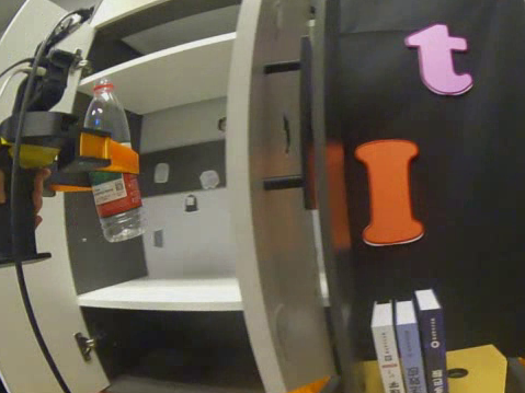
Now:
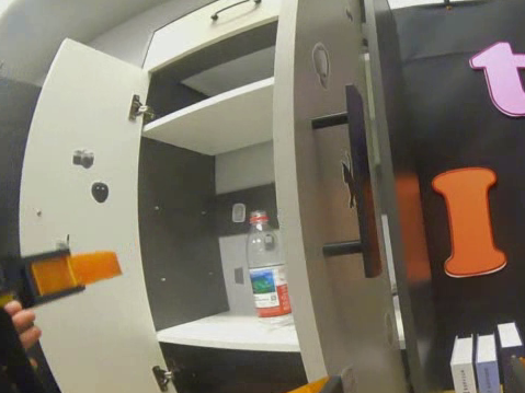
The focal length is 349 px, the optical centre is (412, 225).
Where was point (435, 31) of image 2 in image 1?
[377, 8]
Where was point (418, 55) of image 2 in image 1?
[356, 29]
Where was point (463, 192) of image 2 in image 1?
[385, 162]
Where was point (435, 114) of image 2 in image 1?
[366, 86]
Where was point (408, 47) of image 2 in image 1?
[347, 21]
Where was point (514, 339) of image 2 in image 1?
[432, 306]
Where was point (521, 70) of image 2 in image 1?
[454, 52]
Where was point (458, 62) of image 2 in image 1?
[394, 39]
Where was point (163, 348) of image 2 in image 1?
[85, 313]
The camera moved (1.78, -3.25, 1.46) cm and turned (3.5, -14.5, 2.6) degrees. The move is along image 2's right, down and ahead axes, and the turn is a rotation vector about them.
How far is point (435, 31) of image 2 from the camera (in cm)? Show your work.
Same point in image 1: (377, 8)
Lens distortion: too large to triangulate
Depth by eye ≈ 93.5 cm
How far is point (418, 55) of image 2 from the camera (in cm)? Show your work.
Same point in image 1: (356, 29)
Lens distortion: too large to triangulate
Depth by eye ≈ 92.8 cm
